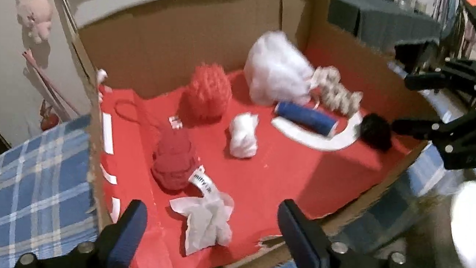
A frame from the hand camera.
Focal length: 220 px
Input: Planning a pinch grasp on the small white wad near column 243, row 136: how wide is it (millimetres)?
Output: 26 mm
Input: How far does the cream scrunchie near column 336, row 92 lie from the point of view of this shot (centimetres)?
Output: 26.1 cm
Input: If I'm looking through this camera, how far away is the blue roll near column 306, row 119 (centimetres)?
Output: 24.2 cm
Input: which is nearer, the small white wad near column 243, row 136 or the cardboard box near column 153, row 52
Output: The small white wad
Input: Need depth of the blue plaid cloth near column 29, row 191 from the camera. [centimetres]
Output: 22.4 cm
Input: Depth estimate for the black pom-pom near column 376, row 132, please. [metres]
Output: 0.210 m
